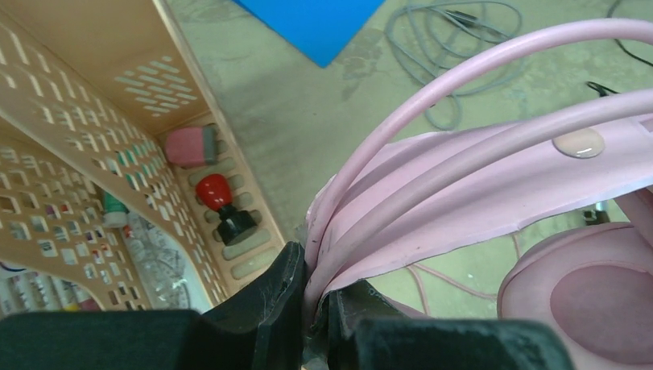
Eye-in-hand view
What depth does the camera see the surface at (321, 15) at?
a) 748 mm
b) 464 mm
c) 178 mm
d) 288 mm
b
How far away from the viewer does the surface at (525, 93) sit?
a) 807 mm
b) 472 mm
b
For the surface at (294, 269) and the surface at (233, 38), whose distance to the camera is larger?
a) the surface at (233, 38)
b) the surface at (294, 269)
a
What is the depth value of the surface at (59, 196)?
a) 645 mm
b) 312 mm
b
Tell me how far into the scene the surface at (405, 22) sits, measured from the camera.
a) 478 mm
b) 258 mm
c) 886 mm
a
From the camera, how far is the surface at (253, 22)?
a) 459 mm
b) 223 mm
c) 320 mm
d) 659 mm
a
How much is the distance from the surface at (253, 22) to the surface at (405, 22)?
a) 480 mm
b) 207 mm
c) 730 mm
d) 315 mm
b
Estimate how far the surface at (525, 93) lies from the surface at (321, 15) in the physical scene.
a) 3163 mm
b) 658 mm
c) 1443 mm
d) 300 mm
d
